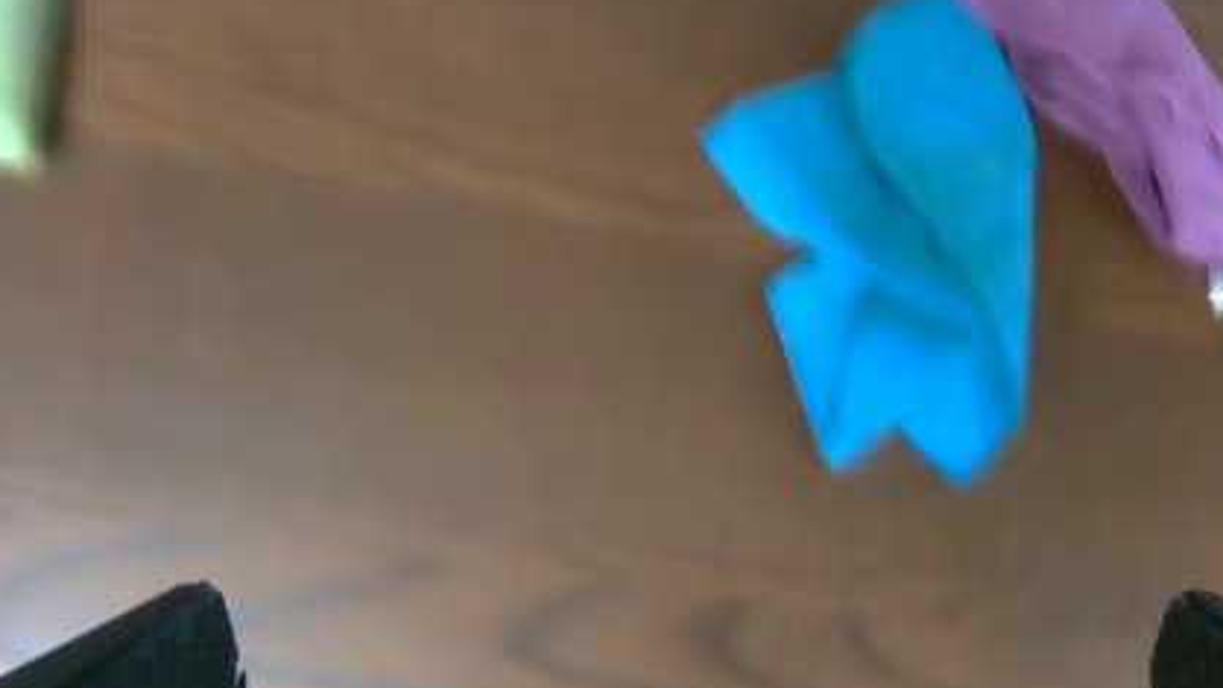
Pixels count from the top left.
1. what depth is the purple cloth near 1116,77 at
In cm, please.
53.2 centimeters
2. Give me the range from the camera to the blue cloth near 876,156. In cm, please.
53.2 centimeters
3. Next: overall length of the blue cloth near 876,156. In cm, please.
24.0 centimeters
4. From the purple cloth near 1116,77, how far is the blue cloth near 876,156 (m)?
0.143 meters
